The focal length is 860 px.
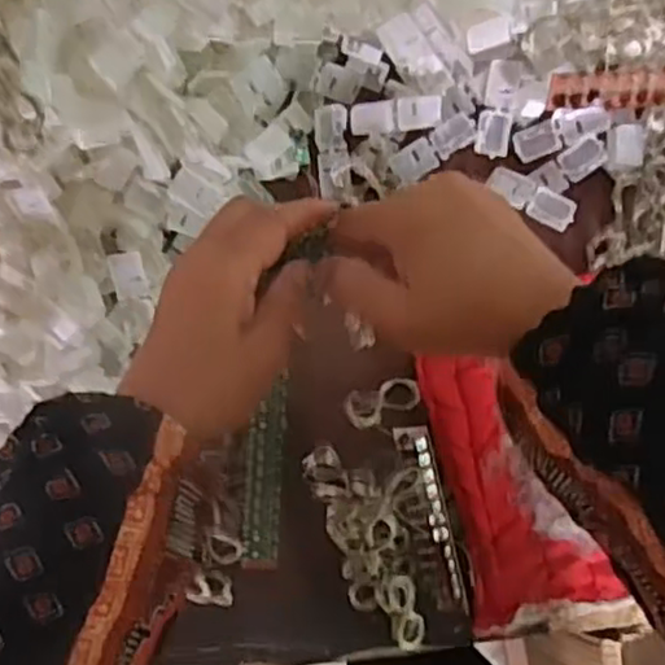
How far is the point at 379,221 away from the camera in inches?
15.34

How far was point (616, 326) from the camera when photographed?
1.111 ft

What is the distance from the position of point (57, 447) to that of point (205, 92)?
0.25 metres

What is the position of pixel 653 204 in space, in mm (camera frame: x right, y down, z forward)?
(189, -75, 524)

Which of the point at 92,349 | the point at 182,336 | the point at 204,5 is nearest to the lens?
the point at 182,336

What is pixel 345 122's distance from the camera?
0.53 m

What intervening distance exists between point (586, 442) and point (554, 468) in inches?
1.16

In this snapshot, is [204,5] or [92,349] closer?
[204,5]

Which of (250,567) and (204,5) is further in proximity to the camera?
(250,567)

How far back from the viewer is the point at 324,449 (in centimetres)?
52.4

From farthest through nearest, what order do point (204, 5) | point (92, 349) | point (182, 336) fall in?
point (92, 349)
point (204, 5)
point (182, 336)

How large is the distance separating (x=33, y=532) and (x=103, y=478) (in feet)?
0.11

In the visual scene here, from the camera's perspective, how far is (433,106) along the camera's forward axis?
20.86 inches

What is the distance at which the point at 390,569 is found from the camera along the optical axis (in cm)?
52.8

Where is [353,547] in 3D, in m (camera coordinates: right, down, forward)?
(0.012, 0.132, 0.519)

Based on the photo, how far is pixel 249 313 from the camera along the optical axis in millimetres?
374

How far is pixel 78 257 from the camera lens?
0.49 m

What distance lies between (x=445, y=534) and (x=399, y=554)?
35 mm

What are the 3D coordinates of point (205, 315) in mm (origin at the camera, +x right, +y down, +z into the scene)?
(-54, -7, 357)

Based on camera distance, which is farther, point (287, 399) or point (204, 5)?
point (287, 399)

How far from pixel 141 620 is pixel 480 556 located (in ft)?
0.88

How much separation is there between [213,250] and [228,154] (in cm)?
16.8

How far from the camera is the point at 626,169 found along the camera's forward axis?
535mm
